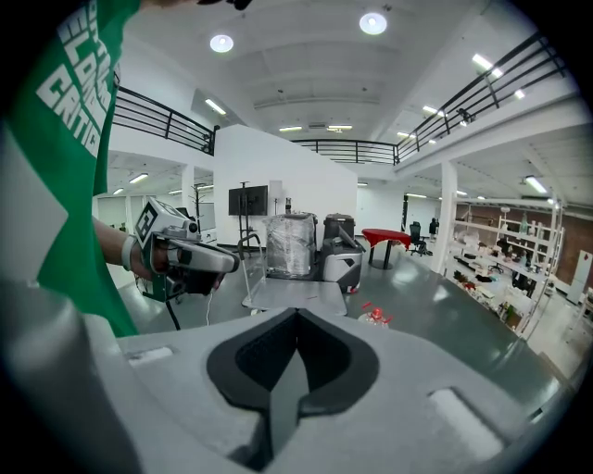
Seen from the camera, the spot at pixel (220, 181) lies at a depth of 3.8 m.
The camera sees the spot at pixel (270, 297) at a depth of 1.5 m.
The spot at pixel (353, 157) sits 4.5 m from the camera.
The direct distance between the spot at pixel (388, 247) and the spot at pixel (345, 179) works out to 1.9 m.
